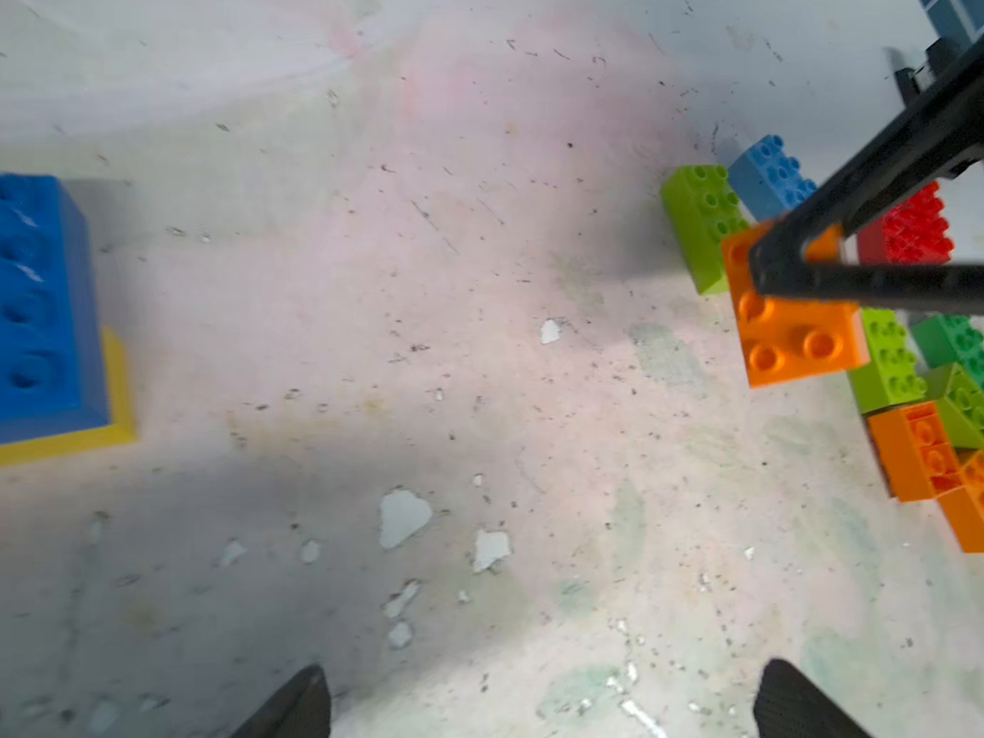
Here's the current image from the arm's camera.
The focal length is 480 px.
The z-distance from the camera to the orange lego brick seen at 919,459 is 257 mm.
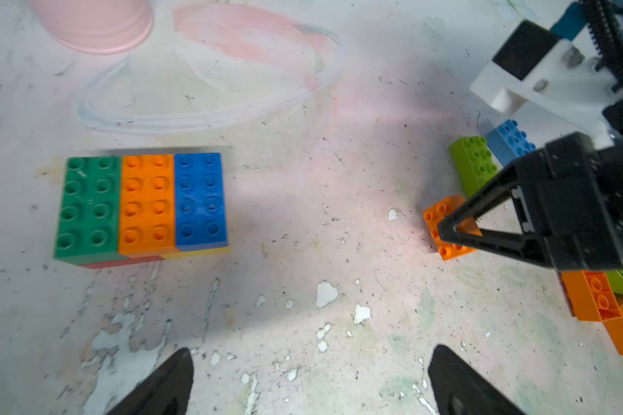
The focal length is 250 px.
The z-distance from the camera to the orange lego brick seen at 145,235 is 158 mm.
